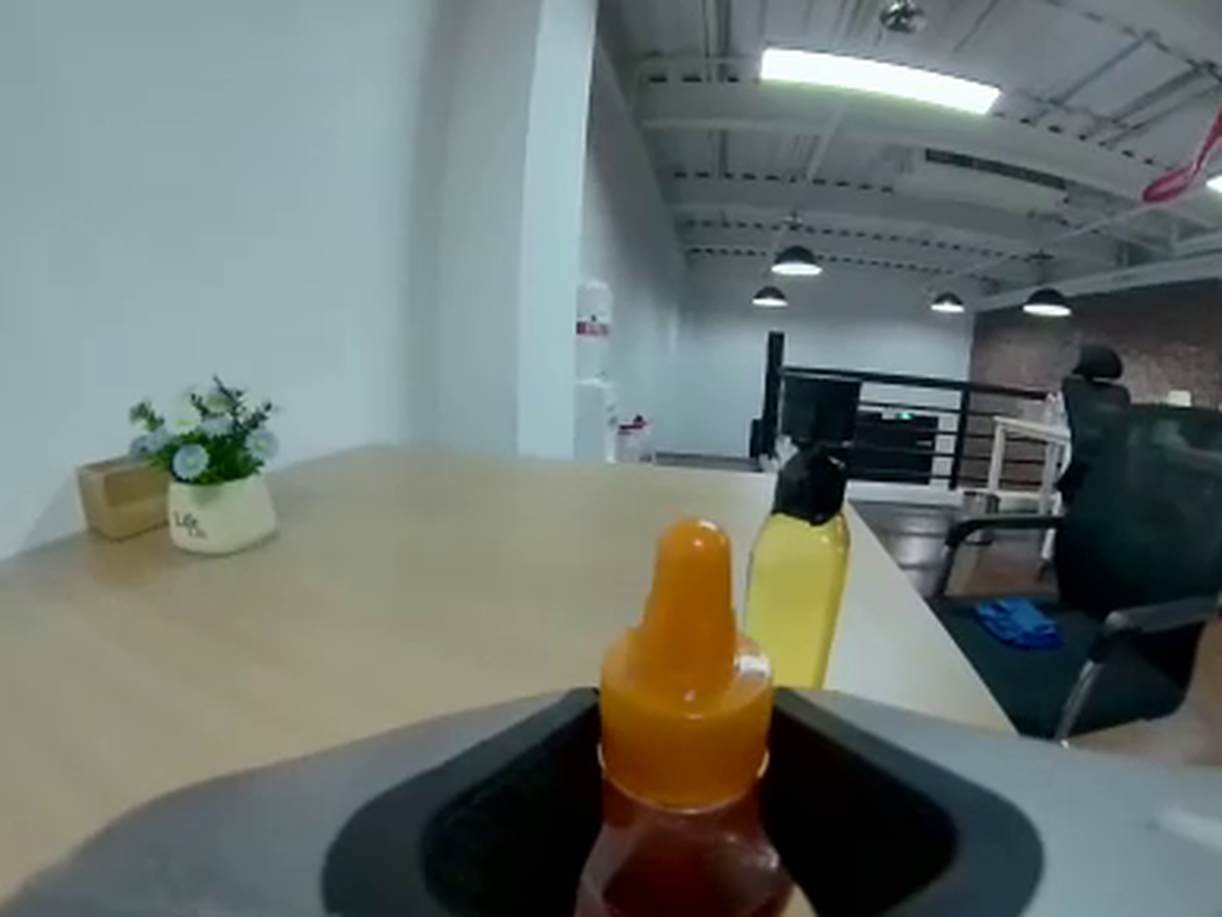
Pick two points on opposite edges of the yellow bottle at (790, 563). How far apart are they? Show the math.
True size ≈ 4.1 cm
Opposite edges: (750, 555), (846, 574)
Apparent size = √((846 − 750)² + (574 − 555)²) = 98 px
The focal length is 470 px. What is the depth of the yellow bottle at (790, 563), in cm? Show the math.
Distance from the camera = focal length × true size ÷ apparent size = 470 × 4.1 ÷ 98 = 19.7 cm
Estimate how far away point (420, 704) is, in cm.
25.2
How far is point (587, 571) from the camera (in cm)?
45.0
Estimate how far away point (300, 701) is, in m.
0.23
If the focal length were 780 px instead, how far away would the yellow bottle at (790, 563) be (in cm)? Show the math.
Distance from the camera = focal length × true size ÷ apparent size = 780 × 4.1 ÷ 98 = 32.6 cm
